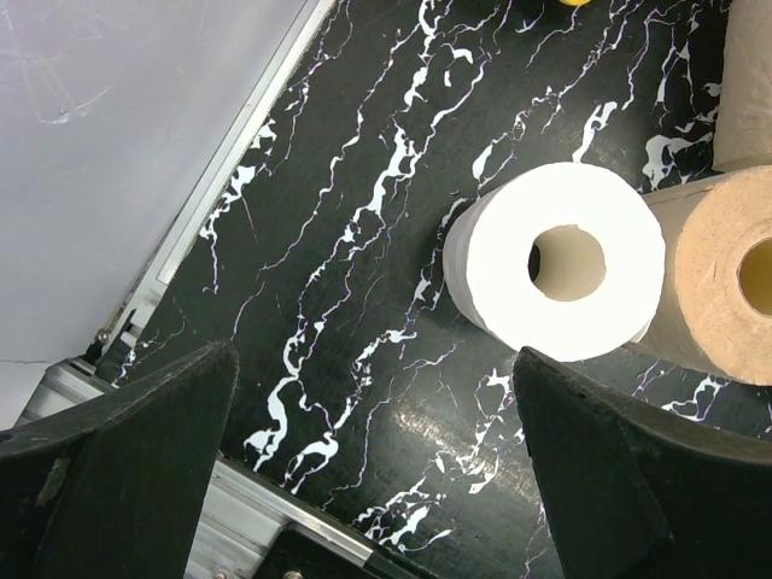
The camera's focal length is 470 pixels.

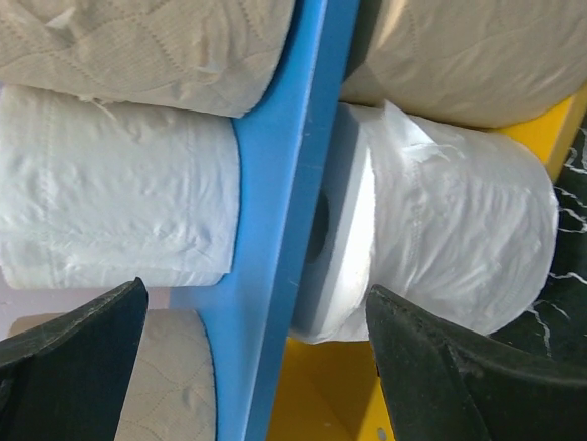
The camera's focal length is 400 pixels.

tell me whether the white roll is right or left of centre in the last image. Left.
